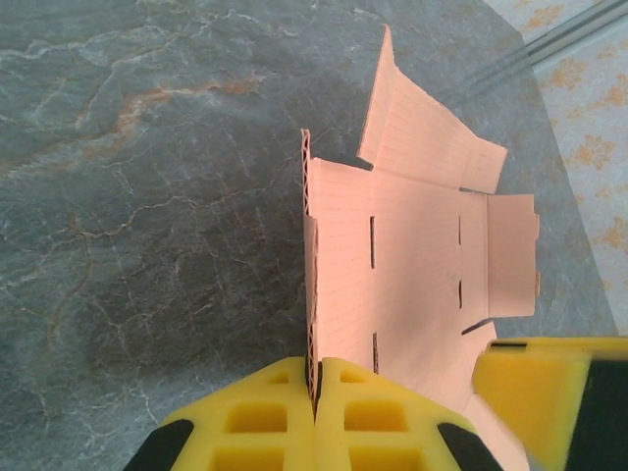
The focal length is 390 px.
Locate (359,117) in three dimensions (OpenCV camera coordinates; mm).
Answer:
(34, -81, 261)

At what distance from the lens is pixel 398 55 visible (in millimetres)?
324

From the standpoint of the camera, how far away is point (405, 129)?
16.1 cm

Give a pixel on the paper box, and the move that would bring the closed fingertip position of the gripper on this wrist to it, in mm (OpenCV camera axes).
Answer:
[412,244], offset (46, -31, 83)

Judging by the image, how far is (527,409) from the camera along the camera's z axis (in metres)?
0.118

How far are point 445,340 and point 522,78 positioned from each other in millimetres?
522

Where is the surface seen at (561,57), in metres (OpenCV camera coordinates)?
(0.431, -0.306, 0.652)

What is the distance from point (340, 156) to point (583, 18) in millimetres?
632

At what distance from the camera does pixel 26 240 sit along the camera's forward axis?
0.122 meters

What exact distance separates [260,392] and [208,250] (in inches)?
3.90

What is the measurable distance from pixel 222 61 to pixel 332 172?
0.369 ft

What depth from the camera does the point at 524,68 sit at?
59.5 cm

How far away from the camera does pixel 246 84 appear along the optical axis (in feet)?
0.661

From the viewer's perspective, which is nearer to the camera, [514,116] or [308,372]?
[308,372]

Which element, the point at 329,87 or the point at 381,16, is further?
the point at 381,16

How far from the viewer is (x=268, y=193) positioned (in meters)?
0.192

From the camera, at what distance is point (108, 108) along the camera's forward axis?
150mm
